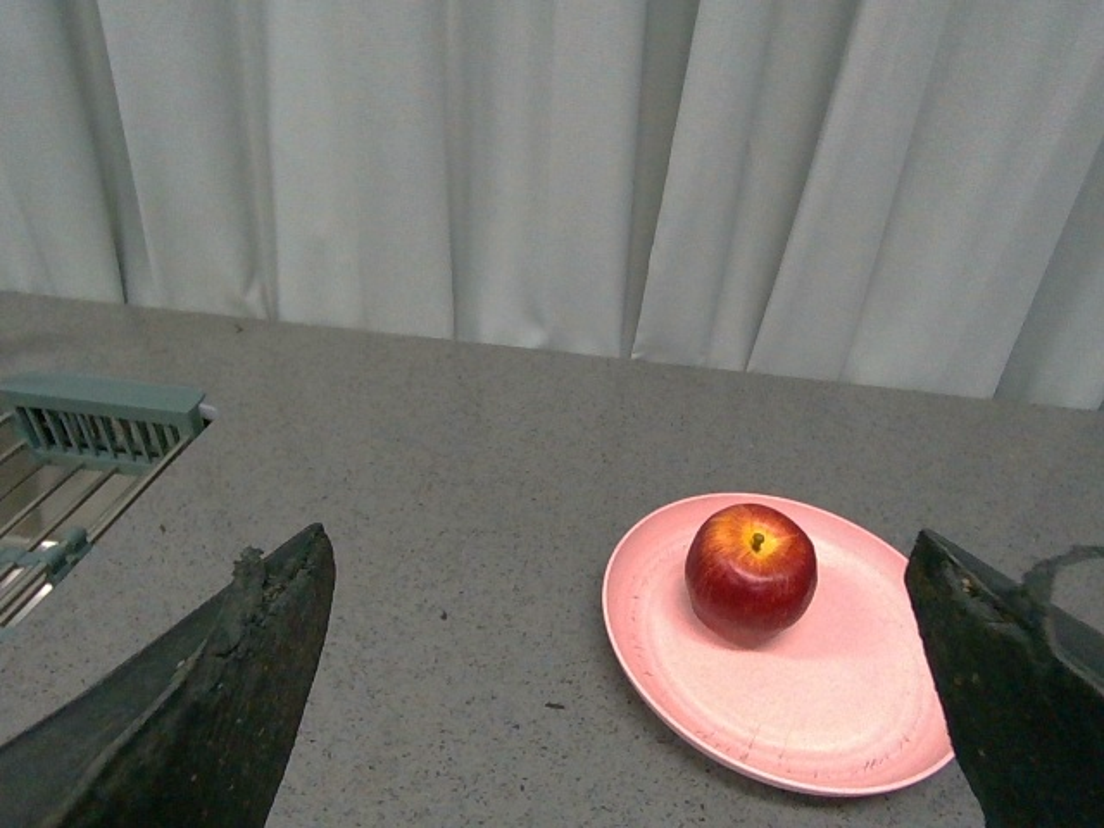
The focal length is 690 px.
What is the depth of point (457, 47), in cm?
62.2
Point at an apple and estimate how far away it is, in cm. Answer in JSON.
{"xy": [749, 571], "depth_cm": 40.2}
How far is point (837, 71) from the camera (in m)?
0.591
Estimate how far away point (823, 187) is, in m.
0.627
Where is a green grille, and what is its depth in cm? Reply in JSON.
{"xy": [87, 449], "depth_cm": 65.3}
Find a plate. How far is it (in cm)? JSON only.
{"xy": [813, 699], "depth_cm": 40.5}
